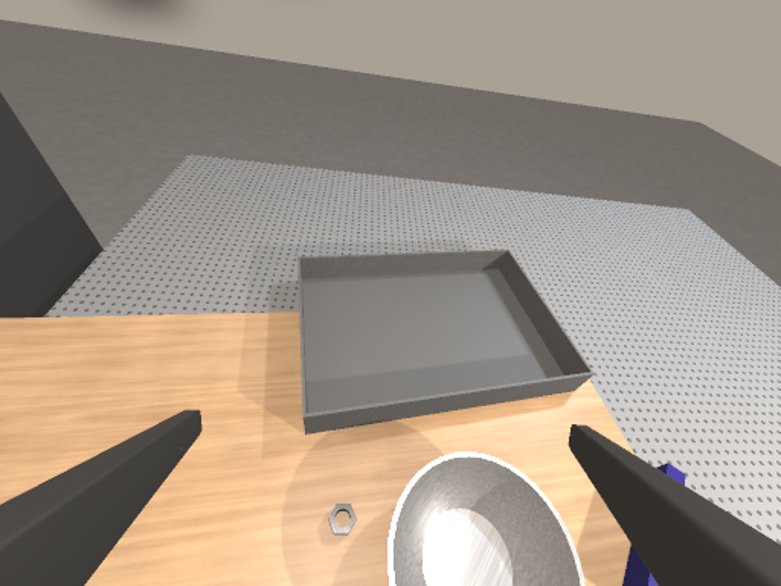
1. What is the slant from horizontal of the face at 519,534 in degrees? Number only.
46
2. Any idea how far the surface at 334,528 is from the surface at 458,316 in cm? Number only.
22
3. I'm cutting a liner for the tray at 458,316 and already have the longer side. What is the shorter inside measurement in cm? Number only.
17
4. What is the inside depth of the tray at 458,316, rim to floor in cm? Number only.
3
